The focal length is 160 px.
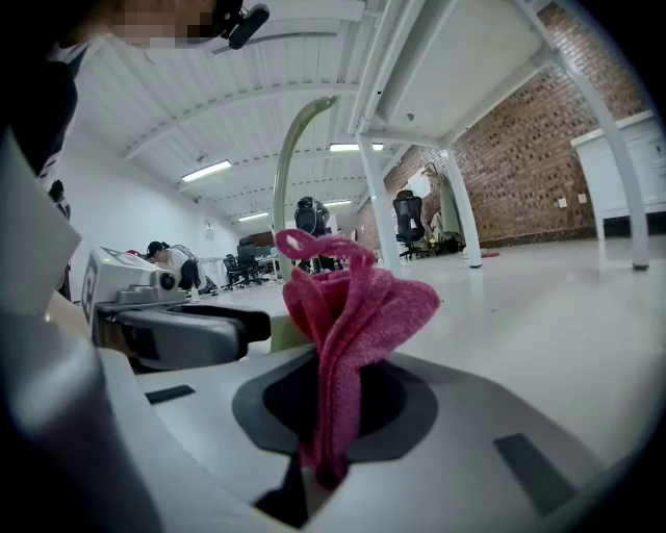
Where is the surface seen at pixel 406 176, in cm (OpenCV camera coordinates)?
(166.0, -219.7, 328.4)

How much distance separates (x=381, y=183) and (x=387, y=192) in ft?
14.27

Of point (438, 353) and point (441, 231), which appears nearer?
point (438, 353)

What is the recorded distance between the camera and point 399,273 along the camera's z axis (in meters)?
0.57

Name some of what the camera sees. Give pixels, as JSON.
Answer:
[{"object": "cloth", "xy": [354, 313]}]

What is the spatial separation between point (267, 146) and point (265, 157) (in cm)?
40.4

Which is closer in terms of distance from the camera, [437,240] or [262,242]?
[437,240]

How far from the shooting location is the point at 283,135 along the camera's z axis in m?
2.60

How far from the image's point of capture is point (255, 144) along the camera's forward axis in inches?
102.29

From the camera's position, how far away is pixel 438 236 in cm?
212.7

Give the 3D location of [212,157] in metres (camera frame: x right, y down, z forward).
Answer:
(-2.752, -2.439, 2.499)

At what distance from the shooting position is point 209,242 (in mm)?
4096

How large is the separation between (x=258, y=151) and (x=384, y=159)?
3.28 metres

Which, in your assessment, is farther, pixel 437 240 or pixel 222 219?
pixel 222 219

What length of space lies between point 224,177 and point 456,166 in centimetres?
486.4

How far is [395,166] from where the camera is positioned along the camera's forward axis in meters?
3.56

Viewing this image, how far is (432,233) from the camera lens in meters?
2.22

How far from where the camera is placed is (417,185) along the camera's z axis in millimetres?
2469
